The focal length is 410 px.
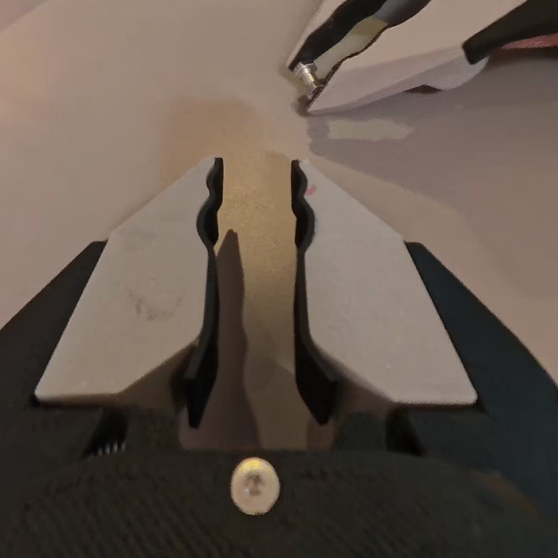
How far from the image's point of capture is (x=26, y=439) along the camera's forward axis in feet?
0.203

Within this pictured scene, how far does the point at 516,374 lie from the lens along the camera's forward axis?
2.88 inches

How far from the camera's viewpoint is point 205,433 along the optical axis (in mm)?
157

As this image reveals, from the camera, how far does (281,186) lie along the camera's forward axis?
18.1cm

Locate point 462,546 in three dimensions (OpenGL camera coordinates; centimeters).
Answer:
(2.0, -2.8, -5.3)

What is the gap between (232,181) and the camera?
0.597 feet

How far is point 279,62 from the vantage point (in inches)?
7.83

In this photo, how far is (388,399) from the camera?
0.069m

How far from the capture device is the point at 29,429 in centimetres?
6.3

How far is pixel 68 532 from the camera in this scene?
51 mm

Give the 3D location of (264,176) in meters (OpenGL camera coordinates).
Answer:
(-0.007, 0.049, -0.182)
